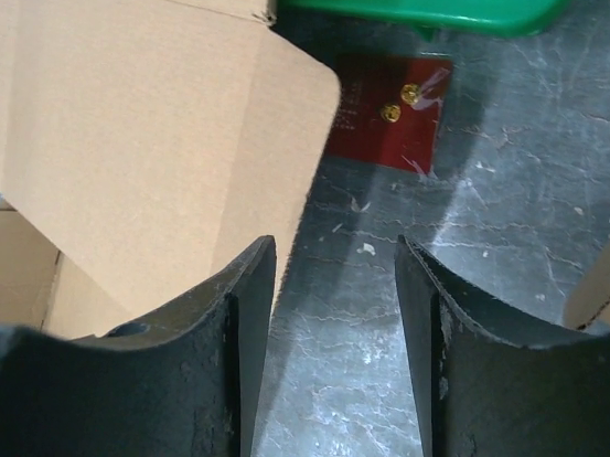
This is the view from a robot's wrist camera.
Input: How much left-right adjustment before the fingers are lined up with the paper box at (159, 126)? Reply in plain English.
Output: Looks like 0.093 m to the left.
Input: How much left-right adjustment before the fingers are lined up with the small red card at (387, 118)? Reply in plain English.
Output: Looks like 0.029 m to the right.
Input: Along the approach direction, how far is the paper box at (159, 126) past the fingertips? Reply in plain English.
Output: About 0.094 m along the axis.
Input: How far to go forward till I'm level with the small red card at (387, 118)? Reply in plain English.
Output: 0.097 m more.
